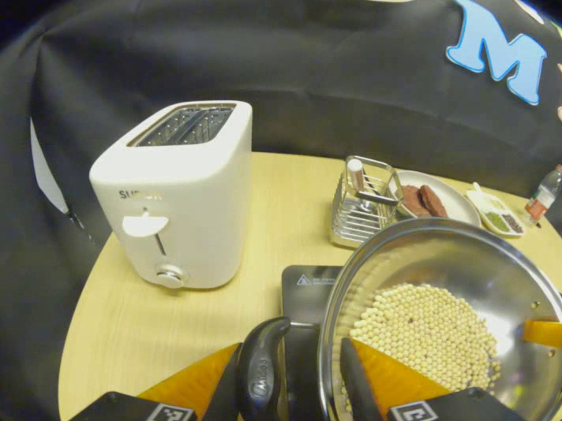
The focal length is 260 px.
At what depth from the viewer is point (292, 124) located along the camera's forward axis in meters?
0.493

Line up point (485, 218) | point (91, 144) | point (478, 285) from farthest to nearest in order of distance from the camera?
point (91, 144) > point (485, 218) > point (478, 285)

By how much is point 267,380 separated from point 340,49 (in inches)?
21.09

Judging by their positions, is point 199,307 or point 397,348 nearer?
point 397,348

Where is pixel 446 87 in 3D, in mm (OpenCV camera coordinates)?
(328, -300, 373)

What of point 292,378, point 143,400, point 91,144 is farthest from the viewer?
point 91,144

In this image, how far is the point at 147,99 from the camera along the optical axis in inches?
17.16

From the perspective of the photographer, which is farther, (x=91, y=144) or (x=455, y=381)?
(x=91, y=144)

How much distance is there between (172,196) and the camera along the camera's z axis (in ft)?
0.560

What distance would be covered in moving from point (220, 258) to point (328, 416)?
0.186m

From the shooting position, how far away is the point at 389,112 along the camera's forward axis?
450 mm

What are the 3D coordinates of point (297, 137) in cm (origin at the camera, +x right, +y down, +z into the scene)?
(3.3, -17.6, 51.2)

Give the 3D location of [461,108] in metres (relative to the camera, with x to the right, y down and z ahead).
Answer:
(0.382, -0.267, 0.400)

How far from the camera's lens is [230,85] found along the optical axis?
0.433 metres

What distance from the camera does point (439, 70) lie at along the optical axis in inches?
13.72

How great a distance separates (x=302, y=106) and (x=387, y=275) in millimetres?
399

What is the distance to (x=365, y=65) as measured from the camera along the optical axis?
0.383m

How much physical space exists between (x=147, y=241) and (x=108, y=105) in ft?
1.530

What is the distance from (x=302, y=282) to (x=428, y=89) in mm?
480

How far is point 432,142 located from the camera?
487 millimetres

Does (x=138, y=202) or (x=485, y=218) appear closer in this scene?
(x=138, y=202)

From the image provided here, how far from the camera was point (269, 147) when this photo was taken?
0.530 m

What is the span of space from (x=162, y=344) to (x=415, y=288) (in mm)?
280
